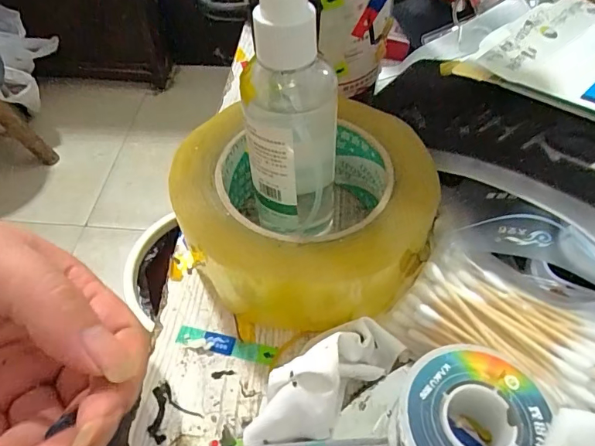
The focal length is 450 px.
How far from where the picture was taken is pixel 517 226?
0.18 meters

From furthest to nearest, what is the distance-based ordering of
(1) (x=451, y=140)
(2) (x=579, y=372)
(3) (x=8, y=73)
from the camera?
(3) (x=8, y=73)
(1) (x=451, y=140)
(2) (x=579, y=372)

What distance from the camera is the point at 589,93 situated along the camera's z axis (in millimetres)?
207

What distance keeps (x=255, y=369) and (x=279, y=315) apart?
0.03 m

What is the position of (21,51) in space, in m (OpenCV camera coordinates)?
(-0.736, -0.458, 1.214)

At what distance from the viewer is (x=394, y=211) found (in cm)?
19.9

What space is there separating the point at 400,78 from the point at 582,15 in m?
0.11

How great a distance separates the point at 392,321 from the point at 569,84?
0.465 feet

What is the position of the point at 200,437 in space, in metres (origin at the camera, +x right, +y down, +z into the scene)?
(-0.040, 0.088, 0.187)

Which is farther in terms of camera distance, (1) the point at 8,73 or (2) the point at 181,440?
(1) the point at 8,73

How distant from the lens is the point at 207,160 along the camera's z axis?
0.22 meters

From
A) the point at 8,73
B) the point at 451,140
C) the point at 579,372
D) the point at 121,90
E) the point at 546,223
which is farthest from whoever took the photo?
the point at 121,90

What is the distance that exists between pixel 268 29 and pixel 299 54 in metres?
0.01

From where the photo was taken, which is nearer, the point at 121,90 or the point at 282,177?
the point at 282,177

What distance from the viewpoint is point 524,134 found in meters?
0.21

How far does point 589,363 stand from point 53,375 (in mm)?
201

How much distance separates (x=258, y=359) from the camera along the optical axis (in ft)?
0.68

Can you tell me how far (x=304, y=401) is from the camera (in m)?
0.18

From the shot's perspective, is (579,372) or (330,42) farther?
(330,42)

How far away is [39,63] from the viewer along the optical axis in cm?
132.6

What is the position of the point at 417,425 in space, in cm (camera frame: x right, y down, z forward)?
(4.1, 6.9, 15.4)

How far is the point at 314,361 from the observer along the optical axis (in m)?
0.18

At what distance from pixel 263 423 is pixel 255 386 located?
0.02 metres
